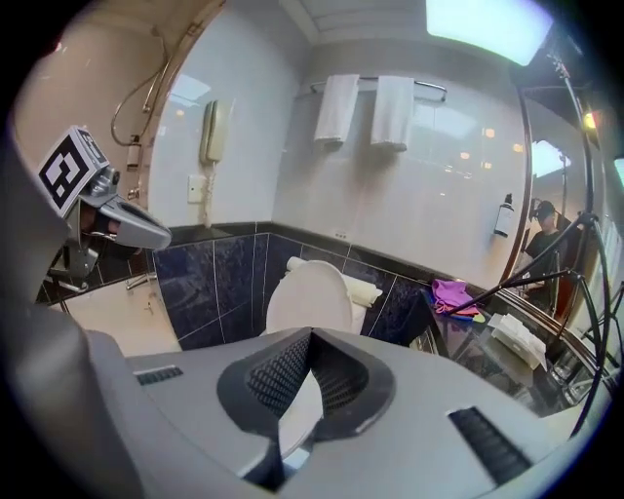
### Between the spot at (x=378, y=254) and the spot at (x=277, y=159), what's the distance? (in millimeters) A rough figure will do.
680

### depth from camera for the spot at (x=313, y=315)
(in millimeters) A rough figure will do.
526

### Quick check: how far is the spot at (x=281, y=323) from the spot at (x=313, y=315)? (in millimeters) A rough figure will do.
153

